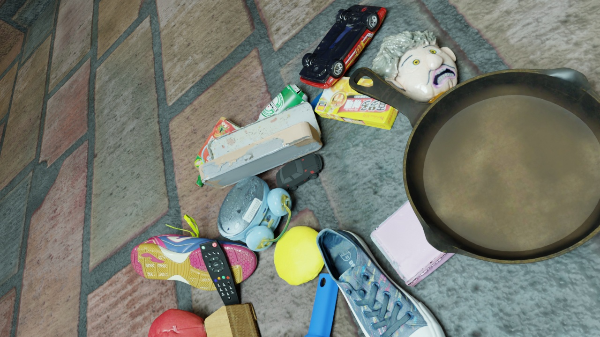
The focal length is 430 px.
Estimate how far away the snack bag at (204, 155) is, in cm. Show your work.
Edge pixels: (233, 123), (195, 183)
Real size ≈ 15.1 cm
Size in pixels = √((233 - 195)² + (183 - 123)²) = 71 px
Depth = focal length × real size / size in pixels = 430 × 15.1 / 71 = 91.5 cm
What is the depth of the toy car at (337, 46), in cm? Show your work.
Edge pixels: (370, 6), (308, 85)
Real size ≈ 18.1 cm
Size in pixels = √((370 - 308)² + (85 - 6)²) = 100 px
Depth = focal length × real size / size in pixels = 430 × 18.1 / 100 = 77.8 cm
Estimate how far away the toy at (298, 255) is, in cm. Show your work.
Edge pixels: (298, 225), (298, 285)
Real size ≈ 9.3 cm
Size in pixels = 285 - 225 = 60 px
Depth = focal length × real size / size in pixels = 430 × 9.3 / 60 = 66.7 cm
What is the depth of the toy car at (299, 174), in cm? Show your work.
Edge pixels: (277, 184), (322, 158)
Real size ≈ 9.0 cm
Size in pixels = √((322 - 277)² + (184 - 158)²) = 52 px
Depth = focal length × real size / size in pixels = 430 × 9.0 / 52 = 74.4 cm
